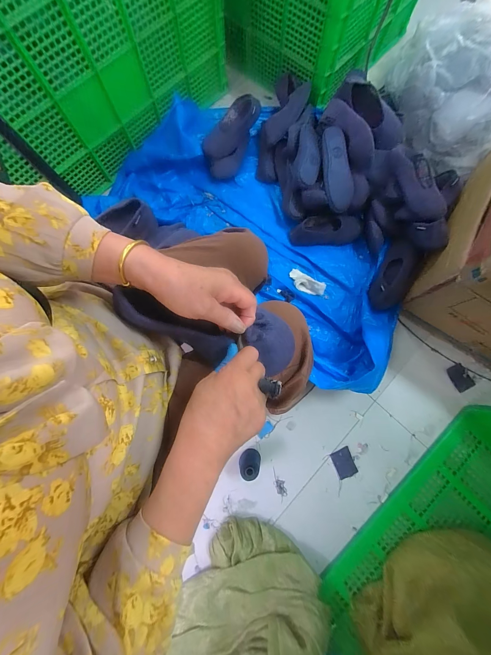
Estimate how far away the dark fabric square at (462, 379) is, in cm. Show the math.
Edge pixels: (452, 365), (468, 389)
Actual span ≈ 9.5 cm
Span in the image = √((468 − 452)² + (389 − 365)²) = 29 px
Focal length ≈ 250 px
Distance from the camera = focal length × actual span ÷ span in the image = 250 × 9.5 ÷ 29 = 81.9 cm
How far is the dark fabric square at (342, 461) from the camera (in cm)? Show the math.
Edge pixels: (338, 449), (350, 477)
Actual span ≈ 9.3 cm
Span in the image = √((350 − 338)² + (477 − 449)²) = 30 px
Distance from the camera = focal length × actual span ÷ span in the image = 250 × 9.3 ÷ 30 = 77.5 cm
